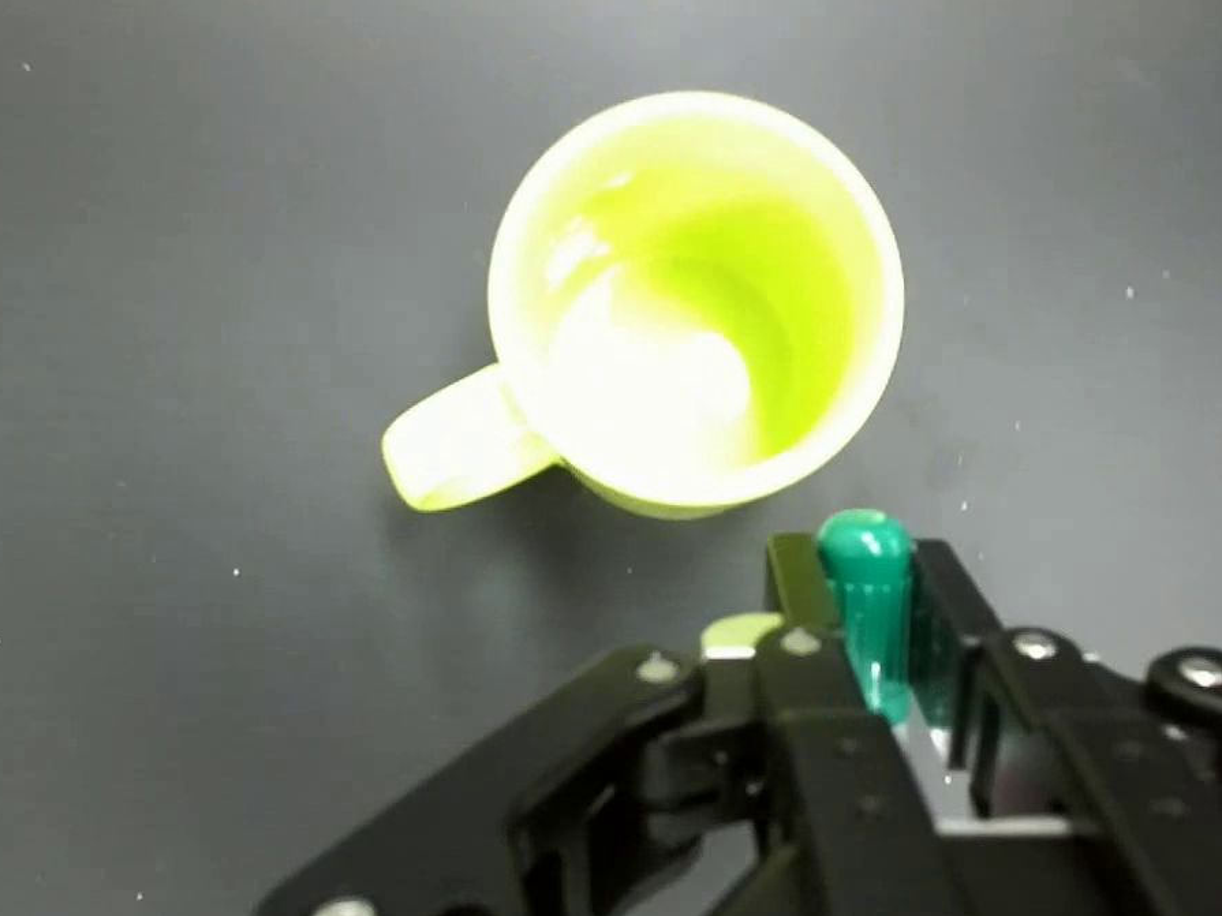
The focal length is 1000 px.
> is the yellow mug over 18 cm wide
no
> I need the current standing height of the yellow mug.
~9.7 cm
